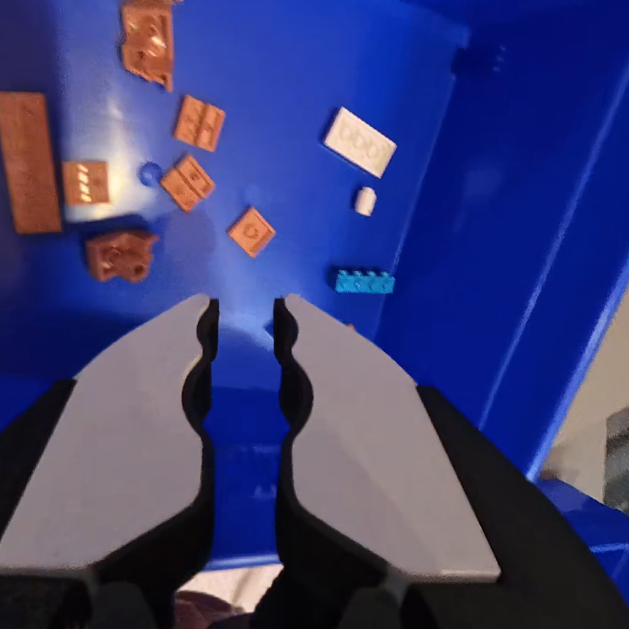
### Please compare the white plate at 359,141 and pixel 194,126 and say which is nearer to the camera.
Pixel 194,126

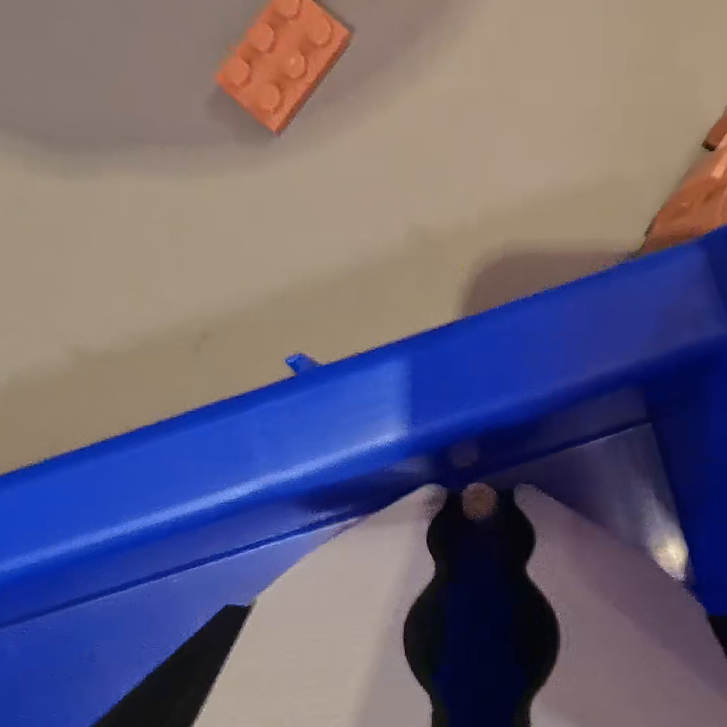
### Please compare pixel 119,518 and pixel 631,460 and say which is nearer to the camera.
Pixel 119,518

